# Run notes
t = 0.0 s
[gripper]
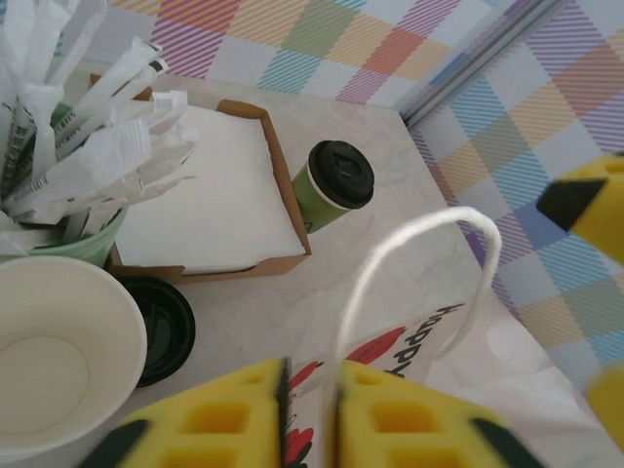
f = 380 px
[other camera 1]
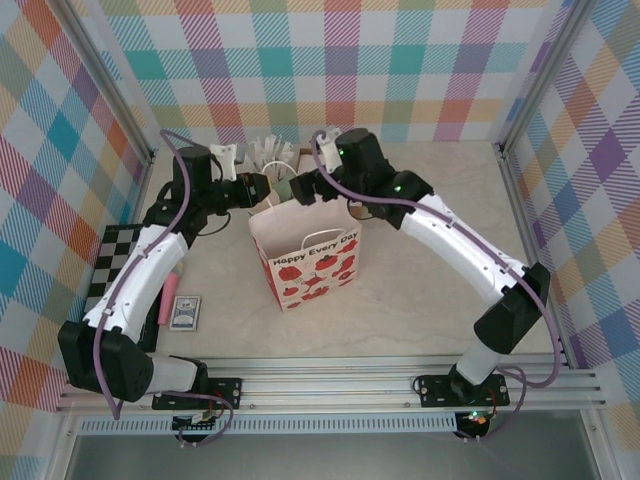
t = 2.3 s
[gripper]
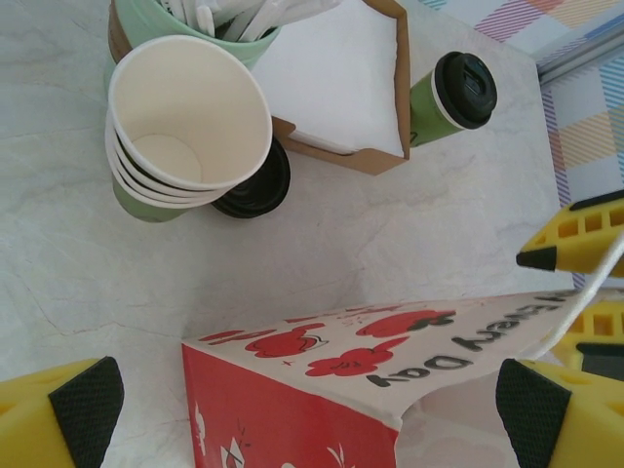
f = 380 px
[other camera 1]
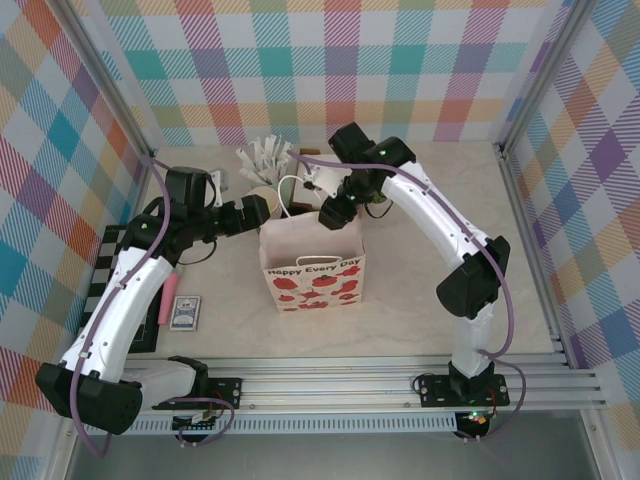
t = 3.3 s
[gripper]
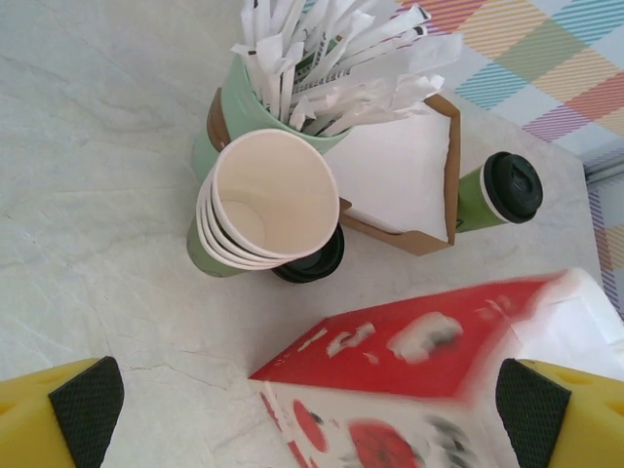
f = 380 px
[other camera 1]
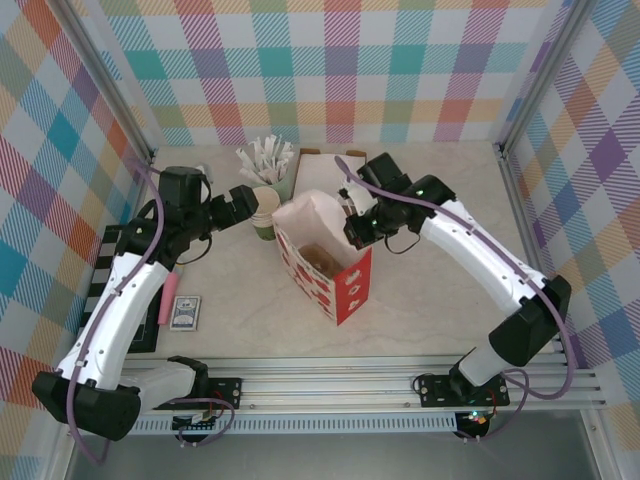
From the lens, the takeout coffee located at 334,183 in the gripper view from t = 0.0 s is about 41.2 centimetres away.
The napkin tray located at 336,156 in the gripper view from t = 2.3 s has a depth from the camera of 43.0 centimetres.
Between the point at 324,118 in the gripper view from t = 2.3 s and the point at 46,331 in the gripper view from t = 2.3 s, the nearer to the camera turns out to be the point at 46,331 in the gripper view from t = 2.3 s.
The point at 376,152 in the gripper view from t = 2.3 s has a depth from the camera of 41.6 centimetres.
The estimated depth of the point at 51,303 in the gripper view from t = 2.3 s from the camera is 28.6 centimetres.
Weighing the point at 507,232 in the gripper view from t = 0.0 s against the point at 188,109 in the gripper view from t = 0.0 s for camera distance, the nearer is the point at 188,109 in the gripper view from t = 0.0 s.
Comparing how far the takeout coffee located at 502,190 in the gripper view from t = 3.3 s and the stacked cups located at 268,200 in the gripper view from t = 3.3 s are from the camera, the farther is the takeout coffee.
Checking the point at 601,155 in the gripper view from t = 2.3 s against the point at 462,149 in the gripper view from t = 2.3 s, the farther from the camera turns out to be the point at 601,155 in the gripper view from t = 2.3 s.
